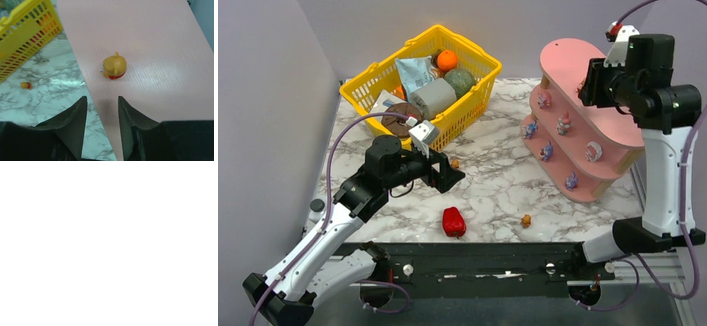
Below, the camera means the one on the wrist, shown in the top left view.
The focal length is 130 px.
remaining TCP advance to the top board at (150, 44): 8 cm
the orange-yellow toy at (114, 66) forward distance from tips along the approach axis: 2 cm
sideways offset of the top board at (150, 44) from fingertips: right by 7 cm
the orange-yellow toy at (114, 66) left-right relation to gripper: right
